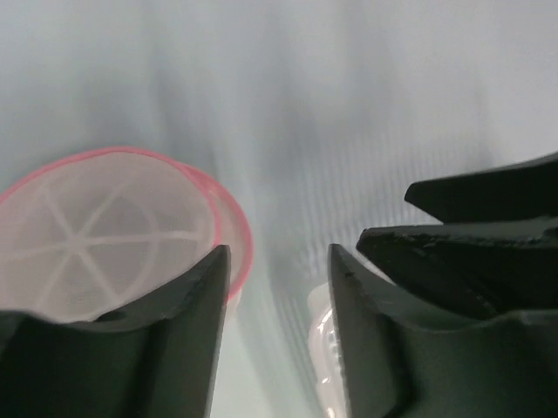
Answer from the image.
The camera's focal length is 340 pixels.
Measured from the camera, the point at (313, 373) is 368 mm away.
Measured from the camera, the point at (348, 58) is 340 mm away.
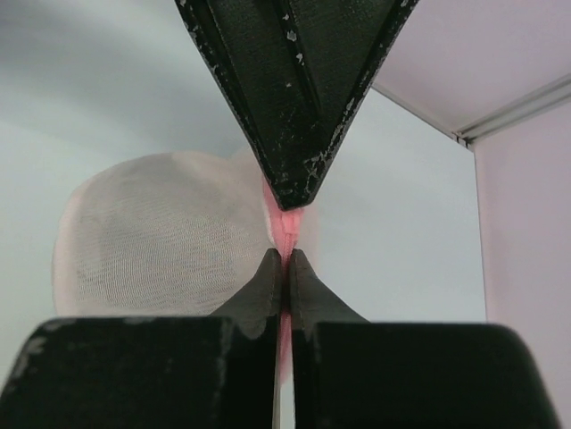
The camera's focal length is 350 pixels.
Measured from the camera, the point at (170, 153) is 348 mm away.
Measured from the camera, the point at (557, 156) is 547 mm away.
